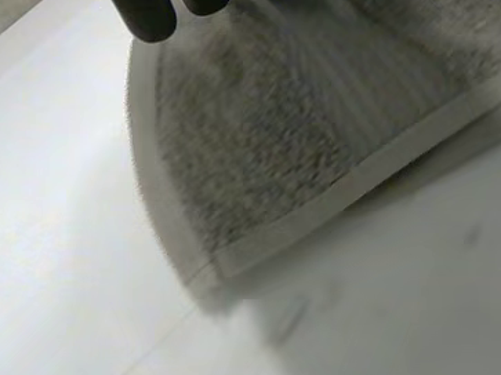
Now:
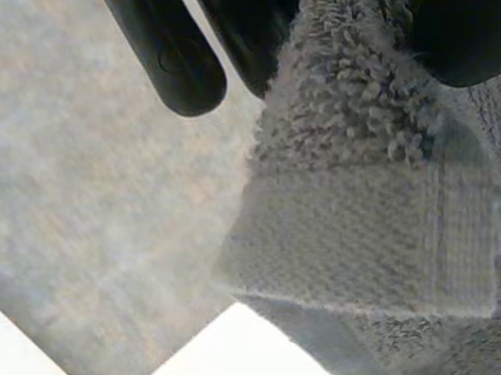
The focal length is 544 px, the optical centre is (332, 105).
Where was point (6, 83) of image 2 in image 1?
out of view
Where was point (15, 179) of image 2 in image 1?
out of view
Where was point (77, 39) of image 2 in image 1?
out of view
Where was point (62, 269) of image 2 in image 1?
out of view
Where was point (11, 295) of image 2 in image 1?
out of view
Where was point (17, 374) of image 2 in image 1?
out of view
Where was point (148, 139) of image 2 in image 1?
out of view
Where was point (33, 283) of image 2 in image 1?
out of view
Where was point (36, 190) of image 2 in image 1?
out of view
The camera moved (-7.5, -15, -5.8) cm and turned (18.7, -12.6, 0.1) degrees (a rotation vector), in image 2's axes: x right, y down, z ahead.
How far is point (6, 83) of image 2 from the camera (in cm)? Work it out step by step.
Match in image 1: out of view, so can't triangulate
Depth by eye ≈ 61.1 cm
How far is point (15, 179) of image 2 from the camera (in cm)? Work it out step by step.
Match in image 1: out of view, so can't triangulate
Depth by eye ≈ 62.2 cm
